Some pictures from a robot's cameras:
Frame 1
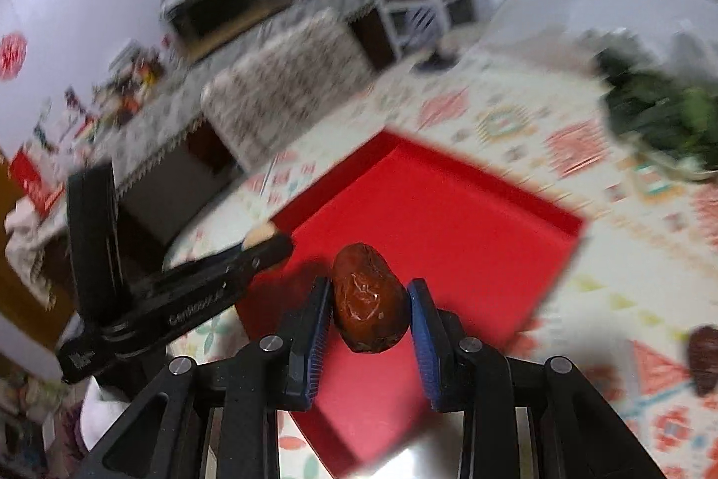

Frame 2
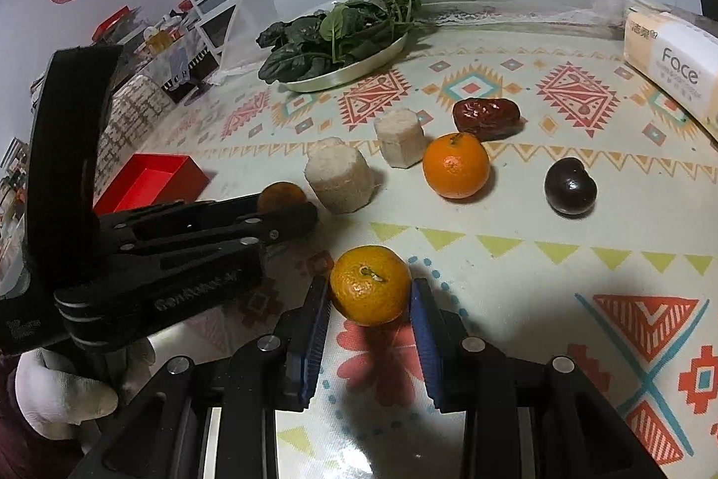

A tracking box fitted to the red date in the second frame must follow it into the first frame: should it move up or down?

down

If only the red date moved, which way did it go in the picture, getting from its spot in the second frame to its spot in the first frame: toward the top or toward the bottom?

toward the bottom

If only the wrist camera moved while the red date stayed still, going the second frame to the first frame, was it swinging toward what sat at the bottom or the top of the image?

the top

